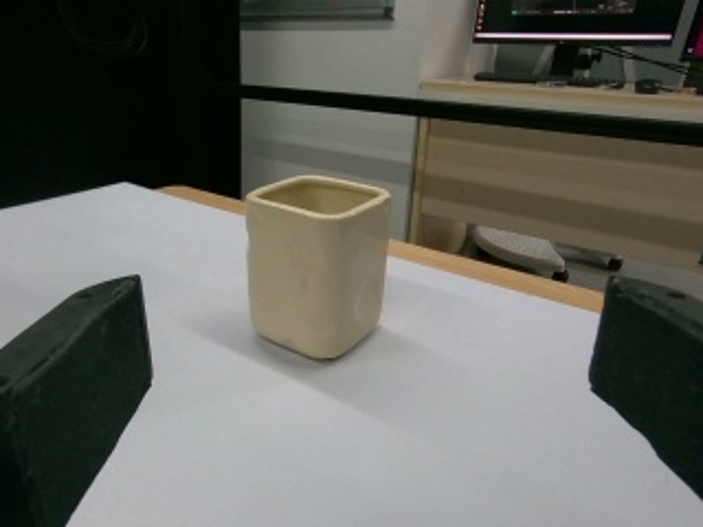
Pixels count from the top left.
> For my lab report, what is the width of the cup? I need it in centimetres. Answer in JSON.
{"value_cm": 9.3}
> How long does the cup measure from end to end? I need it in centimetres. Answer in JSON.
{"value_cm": 13.2}
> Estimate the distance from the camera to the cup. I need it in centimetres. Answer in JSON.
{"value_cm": 29.5}
